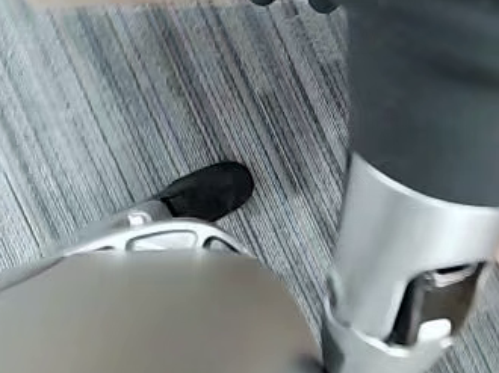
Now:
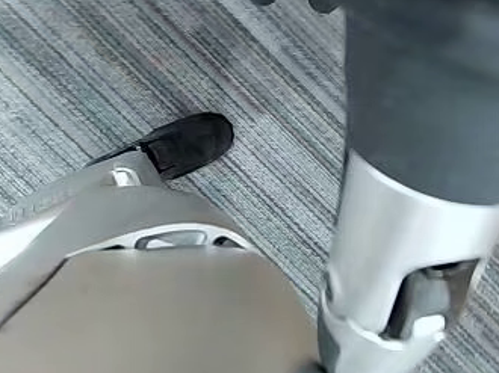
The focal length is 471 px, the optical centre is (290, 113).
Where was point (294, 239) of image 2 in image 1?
hidden
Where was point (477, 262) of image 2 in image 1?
on the gripper
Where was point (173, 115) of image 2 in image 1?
[212, 163]
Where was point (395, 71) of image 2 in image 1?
on the gripper
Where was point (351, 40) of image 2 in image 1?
on the gripper
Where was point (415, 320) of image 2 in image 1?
on the gripper
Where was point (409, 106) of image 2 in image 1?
on the gripper
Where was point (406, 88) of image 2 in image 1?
on the gripper
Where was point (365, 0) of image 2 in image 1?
on the gripper
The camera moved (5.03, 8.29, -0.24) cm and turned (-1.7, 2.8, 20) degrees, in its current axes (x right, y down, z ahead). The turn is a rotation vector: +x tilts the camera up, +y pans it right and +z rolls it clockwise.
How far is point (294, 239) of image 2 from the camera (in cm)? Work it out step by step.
Match in image 1: hidden, so can't triangulate
Depth by eye ≈ 60.5 cm
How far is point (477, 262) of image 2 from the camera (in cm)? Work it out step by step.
Match in image 1: it moves with the camera, so can't triangulate
Depth by eye ≈ 8.2 cm
